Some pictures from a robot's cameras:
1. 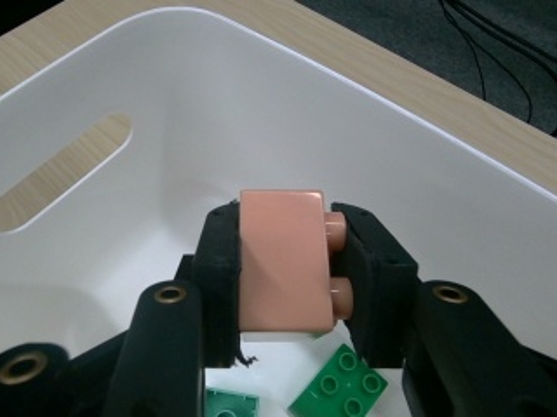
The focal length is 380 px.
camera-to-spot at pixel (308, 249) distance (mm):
91
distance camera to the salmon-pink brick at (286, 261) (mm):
89
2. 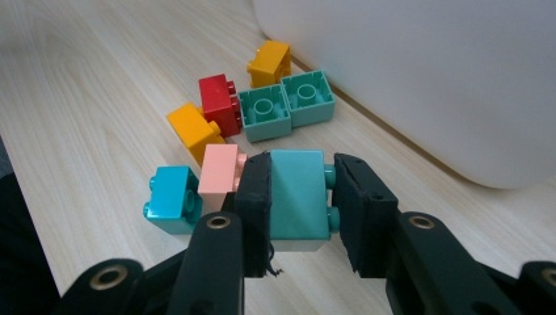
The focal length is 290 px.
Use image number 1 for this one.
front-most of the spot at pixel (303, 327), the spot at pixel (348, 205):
spot at pixel (303, 327)
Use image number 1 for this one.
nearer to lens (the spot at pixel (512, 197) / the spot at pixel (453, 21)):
spot at pixel (512, 197)
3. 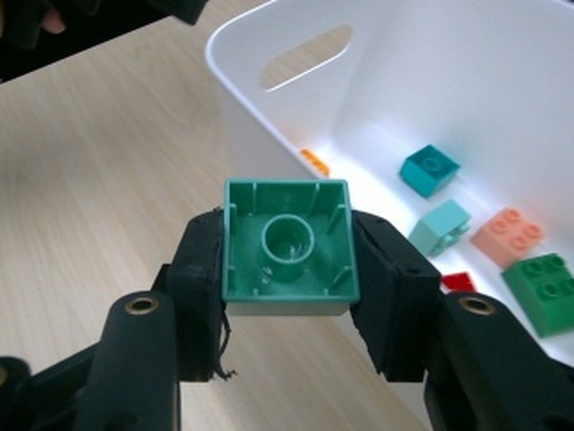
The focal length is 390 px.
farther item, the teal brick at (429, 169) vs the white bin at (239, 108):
teal brick
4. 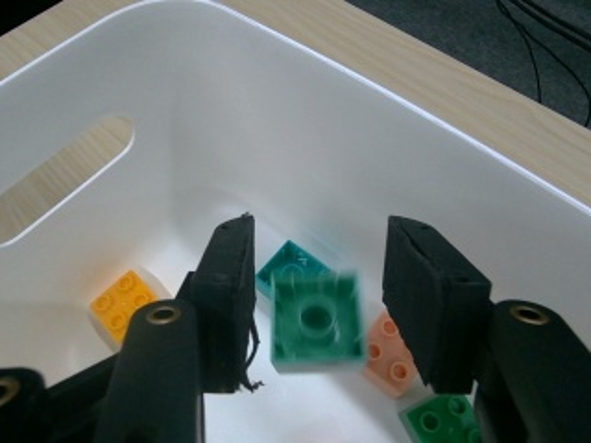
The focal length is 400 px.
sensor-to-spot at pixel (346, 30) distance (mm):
361
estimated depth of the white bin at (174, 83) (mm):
190
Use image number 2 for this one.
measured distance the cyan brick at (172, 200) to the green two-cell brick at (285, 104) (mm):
94
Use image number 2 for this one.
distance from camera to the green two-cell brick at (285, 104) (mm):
192
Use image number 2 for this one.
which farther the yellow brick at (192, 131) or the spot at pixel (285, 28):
spot at pixel (285, 28)
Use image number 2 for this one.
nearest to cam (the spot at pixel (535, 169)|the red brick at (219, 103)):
spot at pixel (535, 169)
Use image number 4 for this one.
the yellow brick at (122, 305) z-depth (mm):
229
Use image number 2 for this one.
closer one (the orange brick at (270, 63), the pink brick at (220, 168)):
pink brick
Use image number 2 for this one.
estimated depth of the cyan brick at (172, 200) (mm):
154
